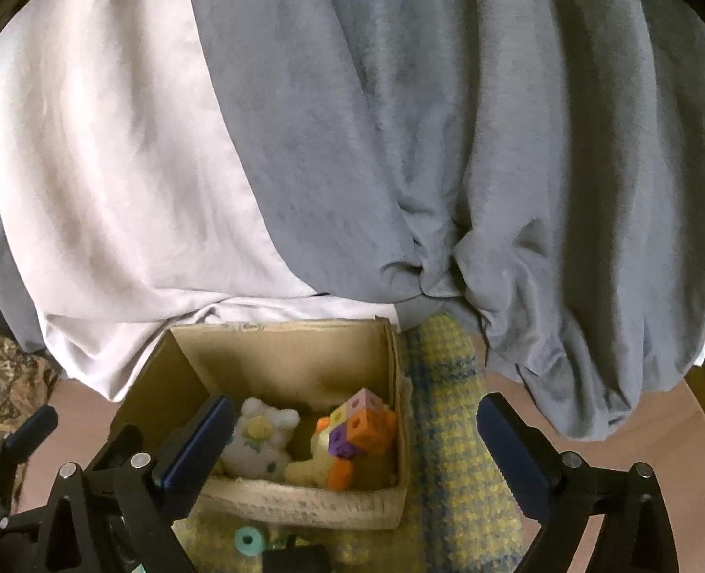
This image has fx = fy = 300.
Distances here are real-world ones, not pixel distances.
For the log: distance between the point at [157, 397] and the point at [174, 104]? 32.6 centimeters
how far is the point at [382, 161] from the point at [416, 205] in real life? 6.9 centimeters
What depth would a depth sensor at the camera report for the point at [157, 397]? 23.2 centimeters
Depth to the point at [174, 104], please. 26.4 centimeters
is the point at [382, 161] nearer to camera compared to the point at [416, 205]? Yes
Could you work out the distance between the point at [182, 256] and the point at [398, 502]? 33.9 centimeters
